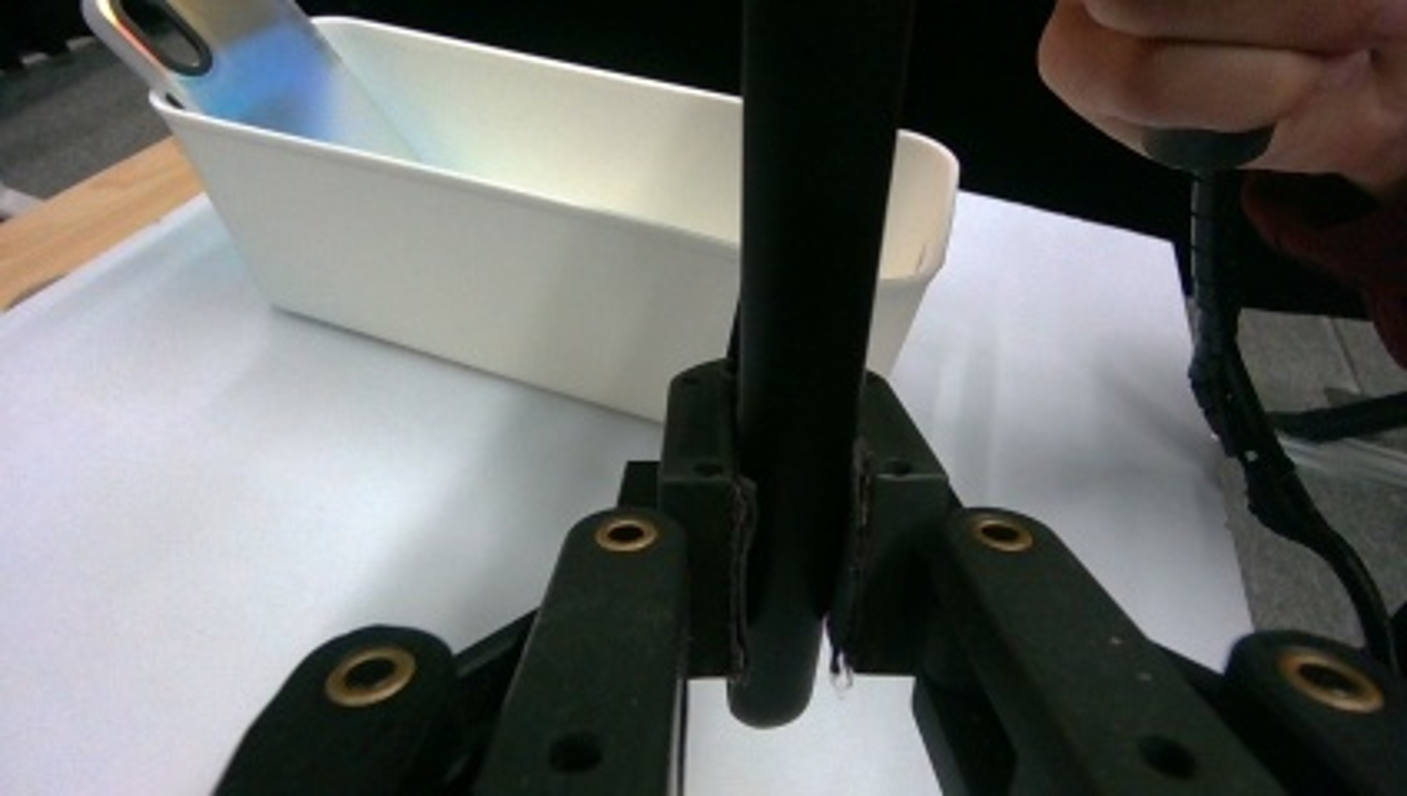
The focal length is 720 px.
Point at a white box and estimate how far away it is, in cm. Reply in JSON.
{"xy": [525, 257], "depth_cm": 23.6}
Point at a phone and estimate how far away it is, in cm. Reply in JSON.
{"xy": [230, 58], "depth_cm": 26.1}
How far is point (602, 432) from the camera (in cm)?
27.8
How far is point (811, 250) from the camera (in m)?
0.066
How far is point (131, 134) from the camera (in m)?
1.579
